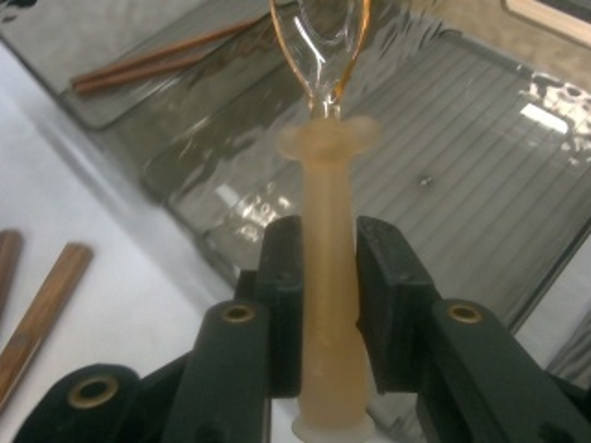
### If you measured from the camera, would the point at (383, 98) or the point at (185, 39) be closer?
Options: the point at (383, 98) | the point at (185, 39)
the point at (383, 98)

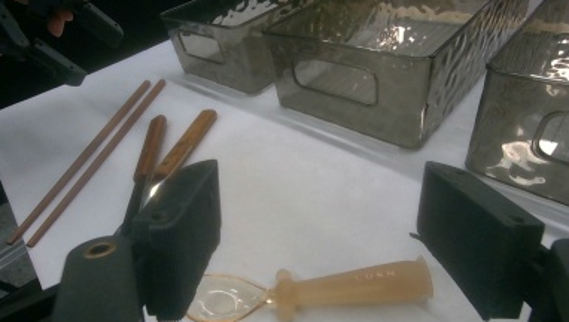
### If you measured from the camera, would the point at (213, 307) or the point at (447, 67) be closer?
Options: the point at (447, 67) | the point at (213, 307)
the point at (213, 307)

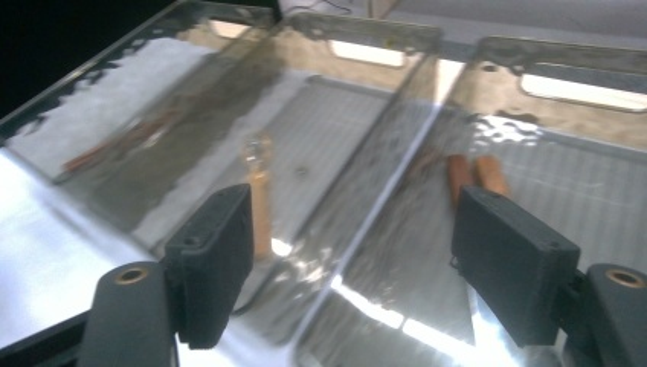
### If you measured from the camera, would the point at (600, 141) or the point at (16, 248) be closer?
Options: the point at (16, 248) | the point at (600, 141)
the point at (600, 141)

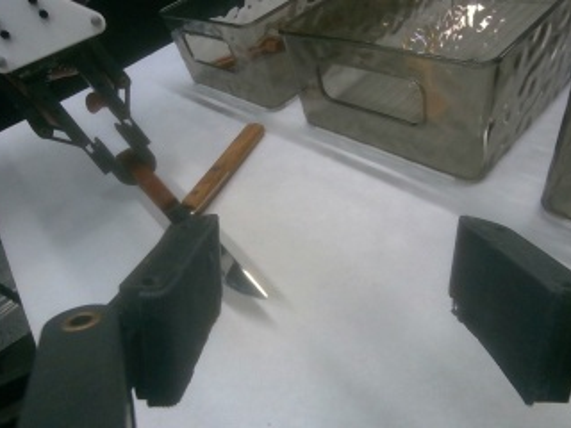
### If you measured from the camera, would the point at (81, 264) or the point at (348, 409) be closer?
Options: the point at (81, 264) | the point at (348, 409)
the point at (348, 409)

